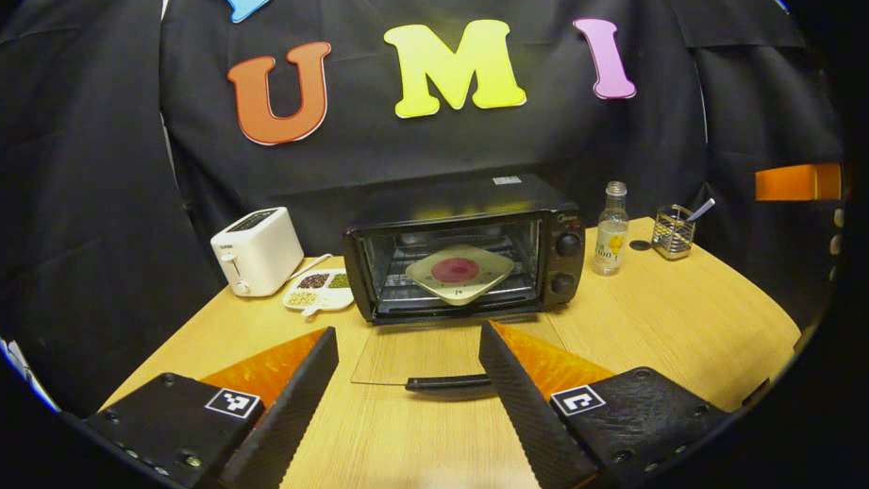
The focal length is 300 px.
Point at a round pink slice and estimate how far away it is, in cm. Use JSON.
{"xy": [454, 270], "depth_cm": 44.1}
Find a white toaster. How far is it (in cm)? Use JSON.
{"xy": [257, 246], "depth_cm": 52.2}
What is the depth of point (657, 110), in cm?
62.9
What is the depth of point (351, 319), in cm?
45.6
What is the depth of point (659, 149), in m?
0.656
